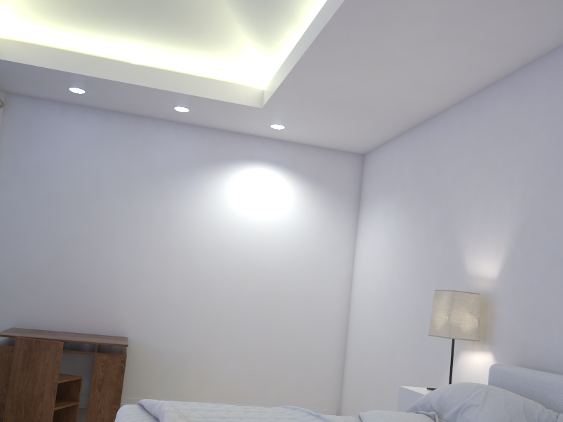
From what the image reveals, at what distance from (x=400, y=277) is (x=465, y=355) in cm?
113

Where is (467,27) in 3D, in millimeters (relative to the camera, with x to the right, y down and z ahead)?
(952, -937, 3191)

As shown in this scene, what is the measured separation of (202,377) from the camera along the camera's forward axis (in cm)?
534

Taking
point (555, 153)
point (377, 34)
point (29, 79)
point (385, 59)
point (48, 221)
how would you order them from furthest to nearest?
point (48, 221) > point (29, 79) > point (385, 59) > point (377, 34) > point (555, 153)

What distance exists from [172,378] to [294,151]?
2303 millimetres

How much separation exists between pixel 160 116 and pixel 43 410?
2.58 m

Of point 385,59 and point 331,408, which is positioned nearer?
point 385,59

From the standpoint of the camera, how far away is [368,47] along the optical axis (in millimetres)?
3562

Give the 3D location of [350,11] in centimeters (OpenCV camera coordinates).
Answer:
(35, -101, 317)

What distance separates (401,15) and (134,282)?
3.25m

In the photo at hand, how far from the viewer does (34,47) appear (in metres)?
4.53

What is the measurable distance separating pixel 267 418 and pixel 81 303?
317 cm

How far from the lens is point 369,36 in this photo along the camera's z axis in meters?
3.43

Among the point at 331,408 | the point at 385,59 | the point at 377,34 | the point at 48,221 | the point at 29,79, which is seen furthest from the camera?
the point at 331,408

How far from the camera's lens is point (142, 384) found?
205 inches

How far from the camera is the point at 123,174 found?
17.7 ft

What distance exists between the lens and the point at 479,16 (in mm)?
3062

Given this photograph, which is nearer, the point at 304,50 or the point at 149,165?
the point at 304,50

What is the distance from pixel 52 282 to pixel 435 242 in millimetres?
3097

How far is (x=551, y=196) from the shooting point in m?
3.15

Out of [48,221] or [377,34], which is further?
[48,221]

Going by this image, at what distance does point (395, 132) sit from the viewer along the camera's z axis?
5113 millimetres

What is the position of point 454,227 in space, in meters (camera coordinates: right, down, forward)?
(1.14, 0.11, 4.06)
